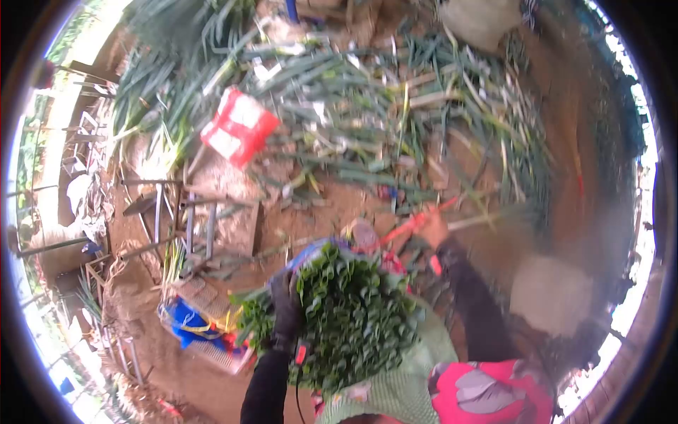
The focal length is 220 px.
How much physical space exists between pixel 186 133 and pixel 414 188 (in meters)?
1.245

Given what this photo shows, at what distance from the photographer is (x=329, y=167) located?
104.4 cm

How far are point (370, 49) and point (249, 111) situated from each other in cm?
74.7

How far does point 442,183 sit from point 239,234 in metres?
1.126

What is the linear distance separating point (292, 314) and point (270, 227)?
700 mm

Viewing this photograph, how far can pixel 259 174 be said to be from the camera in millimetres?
1034

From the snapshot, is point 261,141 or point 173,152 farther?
point 173,152

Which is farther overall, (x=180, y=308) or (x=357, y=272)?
(x=180, y=308)

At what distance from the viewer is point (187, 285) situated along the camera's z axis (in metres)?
0.972

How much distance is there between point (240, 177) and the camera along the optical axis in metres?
1.050

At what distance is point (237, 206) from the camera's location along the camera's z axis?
3.491 feet

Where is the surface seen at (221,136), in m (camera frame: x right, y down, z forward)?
(-0.476, -0.301, 0.753)

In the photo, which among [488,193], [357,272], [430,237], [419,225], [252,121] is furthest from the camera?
[488,193]

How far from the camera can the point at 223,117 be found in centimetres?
77.0

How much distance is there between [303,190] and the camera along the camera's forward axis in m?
1.051

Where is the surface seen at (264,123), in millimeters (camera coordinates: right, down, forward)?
(-288, -343, 768)

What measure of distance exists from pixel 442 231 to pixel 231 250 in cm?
103.5

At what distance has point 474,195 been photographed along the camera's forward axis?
1.083 metres

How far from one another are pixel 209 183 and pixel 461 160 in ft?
4.580

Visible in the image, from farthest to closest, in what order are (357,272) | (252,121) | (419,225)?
(252,121) → (419,225) → (357,272)

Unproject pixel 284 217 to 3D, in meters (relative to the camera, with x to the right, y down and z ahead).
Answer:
(-0.275, 0.032, 1.082)

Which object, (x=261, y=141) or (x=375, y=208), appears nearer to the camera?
(x=261, y=141)

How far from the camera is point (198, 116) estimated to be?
875 millimetres
